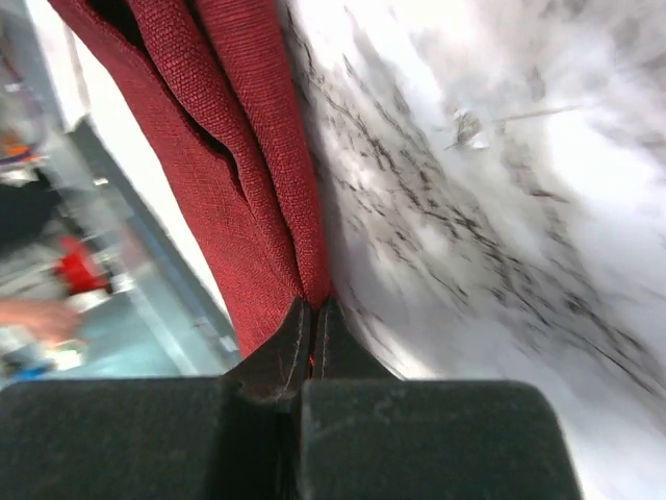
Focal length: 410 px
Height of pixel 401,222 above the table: 0.0 in.
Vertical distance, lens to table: 2.7 in.
